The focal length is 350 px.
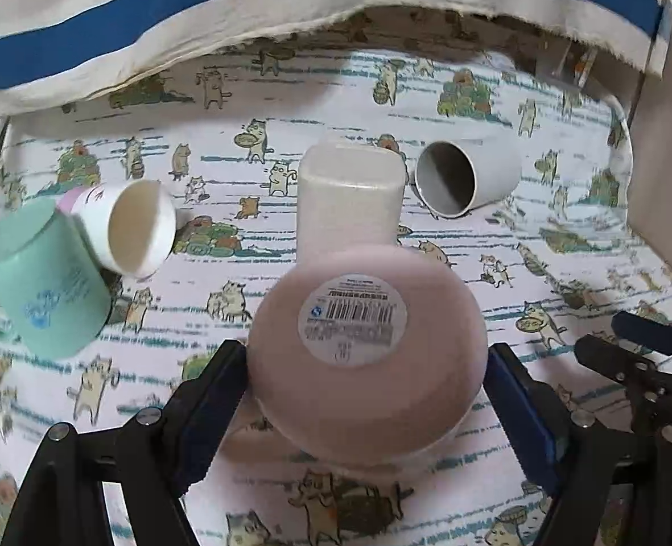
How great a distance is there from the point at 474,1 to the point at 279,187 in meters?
0.288

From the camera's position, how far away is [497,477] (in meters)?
0.159

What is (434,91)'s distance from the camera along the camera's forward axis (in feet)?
1.163

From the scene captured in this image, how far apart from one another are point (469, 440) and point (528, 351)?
90 millimetres

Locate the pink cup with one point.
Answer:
(364, 355)

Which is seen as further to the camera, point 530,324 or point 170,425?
point 530,324

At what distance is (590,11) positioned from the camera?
232 mm

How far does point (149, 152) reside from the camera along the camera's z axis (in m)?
0.360

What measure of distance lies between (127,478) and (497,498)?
0.182m

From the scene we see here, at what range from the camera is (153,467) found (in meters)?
0.060

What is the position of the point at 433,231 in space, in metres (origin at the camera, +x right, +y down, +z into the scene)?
(0.097, -0.041, 0.336)

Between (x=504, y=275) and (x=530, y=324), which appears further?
(x=504, y=275)

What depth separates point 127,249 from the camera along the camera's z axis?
0.858ft

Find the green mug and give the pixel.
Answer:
(45, 286)

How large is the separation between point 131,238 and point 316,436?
26.0 centimetres

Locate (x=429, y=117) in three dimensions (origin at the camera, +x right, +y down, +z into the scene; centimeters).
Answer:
(10.9, -18.4, 37.4)

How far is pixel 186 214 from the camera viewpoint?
0.333 meters

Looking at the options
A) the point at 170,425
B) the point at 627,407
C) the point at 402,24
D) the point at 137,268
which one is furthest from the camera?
the point at 402,24

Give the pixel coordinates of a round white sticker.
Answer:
(353, 318)

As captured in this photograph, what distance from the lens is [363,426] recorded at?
0.293 ft
